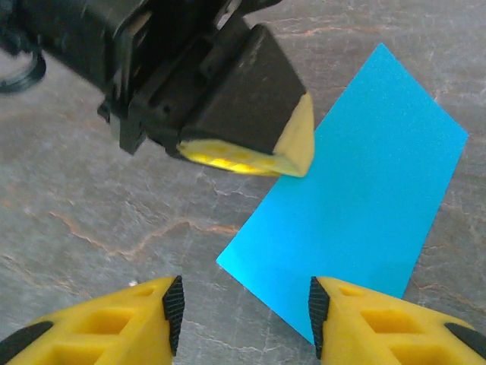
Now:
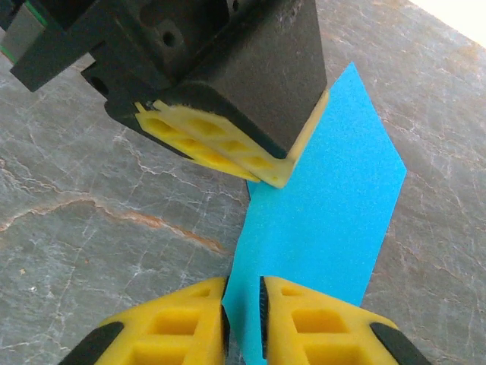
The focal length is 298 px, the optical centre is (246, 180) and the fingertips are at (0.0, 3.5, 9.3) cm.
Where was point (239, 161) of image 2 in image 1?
[256, 164]
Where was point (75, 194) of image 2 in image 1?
[176, 219]
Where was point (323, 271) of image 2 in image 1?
[365, 252]
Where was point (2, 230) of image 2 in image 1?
[140, 249]
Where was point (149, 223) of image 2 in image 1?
[226, 231]
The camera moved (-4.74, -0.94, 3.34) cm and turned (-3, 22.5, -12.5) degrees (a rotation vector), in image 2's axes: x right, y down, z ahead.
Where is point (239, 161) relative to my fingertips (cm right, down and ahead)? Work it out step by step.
Match in image 1: (256, 164)
Lens distortion: small
Corrected for the turn = (256, 164) rotated by (3, -22.5, 12.5) degrees = (140, 136)
Shift in x = 140 − 239 = -99 px
Pixels from centre = 140 − 246 = -106 px
Depth = (focal length × move right − pixels from centre × move ahead) / shift = (298 × (-4.74) − (-106) × 3.34) / (-99) = (-1412.52 − (-354.04)) / (-99) = -1058.48 / (-99) = 10.7 cm
Right of the camera = (x − centre x) × depth / focal length = (239 − 246) × 10.7 / 298 = -0.3 cm
Down from the camera = (y − centre y) × depth / focal length = (161 − 180) × 10.7 / 298 = -0.7 cm
Offset = (right, down, depth) − fingertips = (-0.3, -0.7, 10.7) − (0.0, 3.5, 9.3) = (-0.3, -4.2, 1.4) cm
Between the fingers? no
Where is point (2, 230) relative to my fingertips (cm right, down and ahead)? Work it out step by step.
Match in image 1: (140, 249)
Lens distortion: small
Corrected for the turn = (140, 249) rotated by (3, -22.5, 12.5) degrees = (-36, 203)
Shift in x = -36 − 2 = -38 px
Pixels from centre = -36 − 246 = -282 px
Depth = (focal length × move right − pixels from centre × move ahead) / shift = (298 × (-4.74) − (-282) × 3.34) / (-38) = (-1412.52 − (-941.88)) / (-38) = -470.64 / (-38) = 12.4 cm
Right of the camera = (x − centre x) × depth / focal length = (2 − 246) × 12.4 / 298 = -10.2 cm
Down from the camera = (y − centre y) × depth / focal length = (230 − 180) × 12.4 / 298 = 2.1 cm
Offset = (right, down, depth) − fingertips = (-10.2, 2.1, 12.4) − (0.0, 3.5, 9.3) = (-10.2, -1.4, 3.1) cm
Between the fingers? no
